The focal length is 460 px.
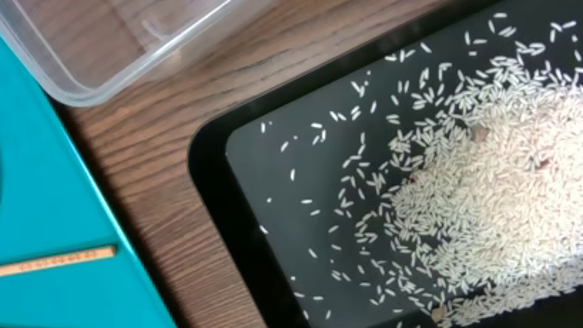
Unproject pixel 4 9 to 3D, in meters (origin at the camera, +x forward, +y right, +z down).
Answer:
(0.188, -0.118, -0.063)

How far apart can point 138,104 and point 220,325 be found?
15.6 cm

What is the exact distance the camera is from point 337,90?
26.8 centimetres

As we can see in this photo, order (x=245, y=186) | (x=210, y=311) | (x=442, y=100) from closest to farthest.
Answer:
(x=442, y=100) → (x=245, y=186) → (x=210, y=311)

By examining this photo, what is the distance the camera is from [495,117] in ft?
0.855

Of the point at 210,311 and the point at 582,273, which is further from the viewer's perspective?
the point at 210,311

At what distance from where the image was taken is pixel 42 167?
30.0cm

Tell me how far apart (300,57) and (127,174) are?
13.3cm

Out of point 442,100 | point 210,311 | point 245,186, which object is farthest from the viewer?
point 210,311

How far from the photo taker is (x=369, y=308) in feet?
0.950

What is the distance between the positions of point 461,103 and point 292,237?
0.124m

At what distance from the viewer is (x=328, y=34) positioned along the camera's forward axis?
0.878 ft

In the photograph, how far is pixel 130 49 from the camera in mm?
281

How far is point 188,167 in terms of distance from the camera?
0.243m

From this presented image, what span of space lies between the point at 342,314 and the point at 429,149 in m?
0.117

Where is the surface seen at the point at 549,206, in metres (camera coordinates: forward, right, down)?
(0.263, 0.144, 0.024)

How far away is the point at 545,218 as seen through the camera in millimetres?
265

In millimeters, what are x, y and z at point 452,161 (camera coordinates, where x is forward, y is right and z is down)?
(267, 91, -1)

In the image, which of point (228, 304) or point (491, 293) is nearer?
point (491, 293)

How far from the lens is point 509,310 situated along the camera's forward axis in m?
0.279

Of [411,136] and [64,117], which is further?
[64,117]

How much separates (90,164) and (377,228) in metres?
0.189

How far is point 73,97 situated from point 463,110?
0.654 ft
